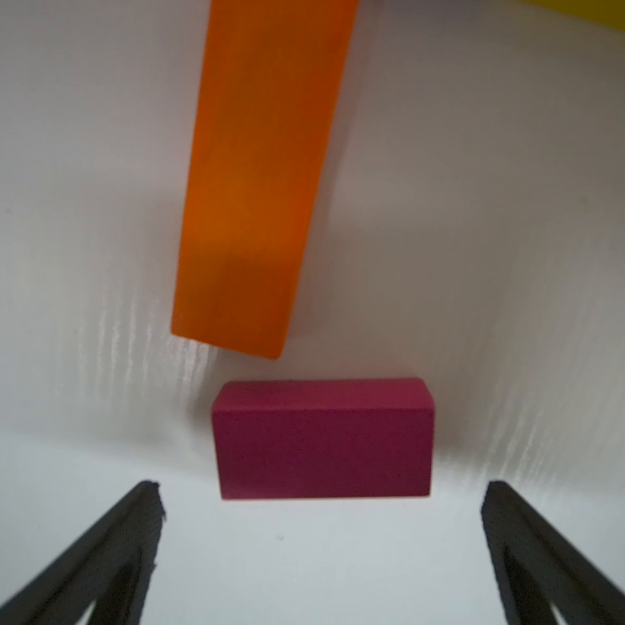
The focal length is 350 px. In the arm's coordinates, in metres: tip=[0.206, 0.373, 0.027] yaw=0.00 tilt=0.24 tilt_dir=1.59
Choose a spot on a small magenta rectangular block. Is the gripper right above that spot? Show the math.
Small magenta rectangular block: at (322, 438)
Where the gripper would land: (318, 495)
Gap right in the image ≈ 0.000 m
Gap up in the image ≈ 0.016 m
Image right, in the arm's axes = (cos(yaw), sin(yaw)) = (cos(0.00), sin(0.00)) = (1.000, 0.000)
Image up, in the arm's axes = (-sin(yaw), cos(yaw)) = (0.000, 1.000)
Move = gap right × image right + gap up × image up = 0.000 × (1.000, 0.000) + 0.016 × (0.000, 1.000) = (0.000, 0.016) m
Target = tip + move = (0.206, 0.373) + (0.000, 0.016) = (0.206, 0.389) m
Distance to move = √(0.000² + 0.016²) = 0.016 m
Lined up (within 0.02 m)? 0.016 < 0.02, so yes
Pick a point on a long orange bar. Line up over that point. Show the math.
Long orange bar: at (255, 178)
Where the gripper would land: (318, 495)
Gap right in the image ≈ -0.016 m
Gap up in the image ≈ 0.079 m
Image right, in the arm's axes = (cos(yaw), sin(yaw)) = (cos(0.00), sin(0.00)) = (1.000, 0.000)
Image up, in the arm's axes = (-sin(yaw), cos(yaw)) = (0.000, 1.000)
Move = gap right × image right + gap up × image up = -0.016 × (1.000, 0.000) + 0.079 × (0.000, 1.000) = (-0.016, 0.079) m
Target = tip + move = (0.206, 0.373) + (-0.016, 0.079) = (0.190, 0.452) m
Distance to move = √((-0.016)² + 0.079²) = 0.081 m
Lined up before the move (within 0.02 m)? 0.081 ≥ 0.02, so no
